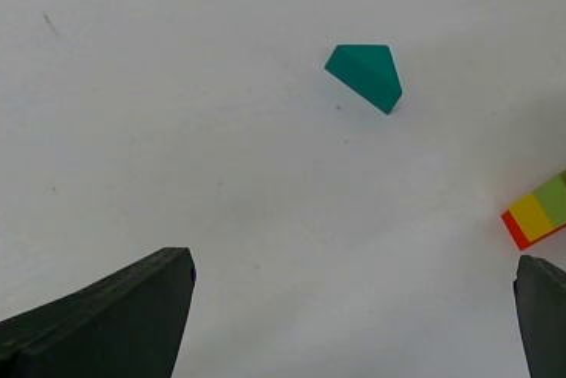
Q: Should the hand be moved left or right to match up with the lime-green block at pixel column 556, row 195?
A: Right.
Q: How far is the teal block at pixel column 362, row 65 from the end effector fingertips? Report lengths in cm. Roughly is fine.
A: 22 centimetres.
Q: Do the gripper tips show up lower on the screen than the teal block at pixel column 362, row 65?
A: Yes.
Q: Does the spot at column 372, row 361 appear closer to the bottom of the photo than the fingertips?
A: Yes.
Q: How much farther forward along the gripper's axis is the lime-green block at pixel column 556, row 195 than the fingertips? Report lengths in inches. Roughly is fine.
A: 5 inches.
